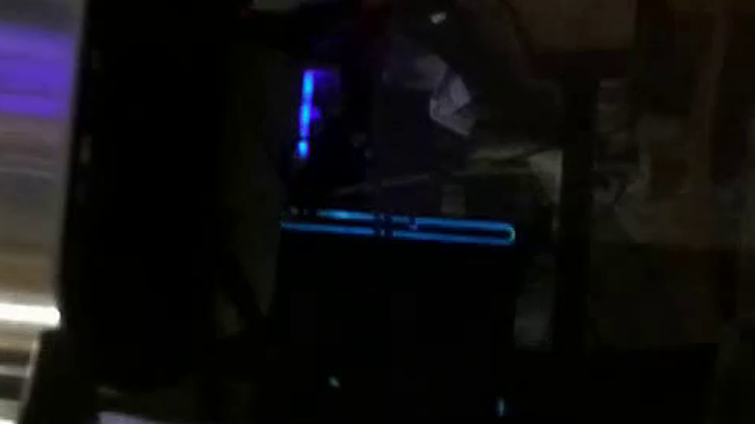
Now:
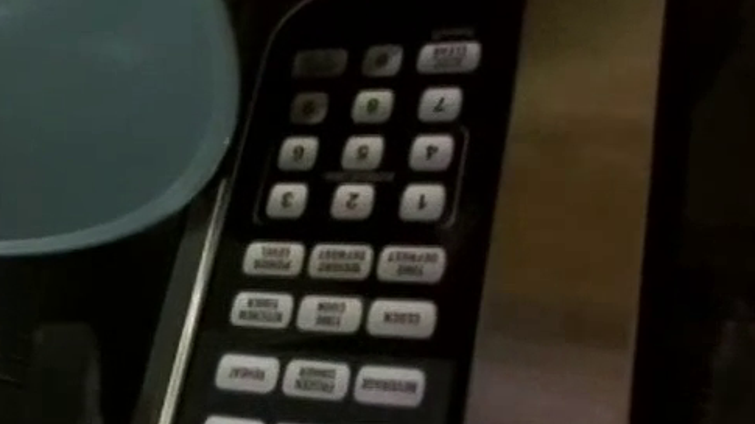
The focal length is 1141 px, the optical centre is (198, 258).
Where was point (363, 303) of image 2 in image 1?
out of view
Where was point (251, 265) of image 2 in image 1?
out of view
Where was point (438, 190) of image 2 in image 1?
out of view
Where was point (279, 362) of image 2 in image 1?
out of view
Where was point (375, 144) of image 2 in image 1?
out of view
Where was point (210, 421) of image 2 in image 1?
out of view
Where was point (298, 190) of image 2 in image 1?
out of view
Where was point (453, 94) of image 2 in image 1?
out of view
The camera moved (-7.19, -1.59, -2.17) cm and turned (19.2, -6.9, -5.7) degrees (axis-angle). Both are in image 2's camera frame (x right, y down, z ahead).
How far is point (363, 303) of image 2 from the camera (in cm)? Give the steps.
In image 1: out of view, so can't triangulate
Estimated depth ≈ 28.6 cm
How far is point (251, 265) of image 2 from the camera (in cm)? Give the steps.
In image 1: out of view, so can't triangulate
Estimated depth ≈ 30.4 cm
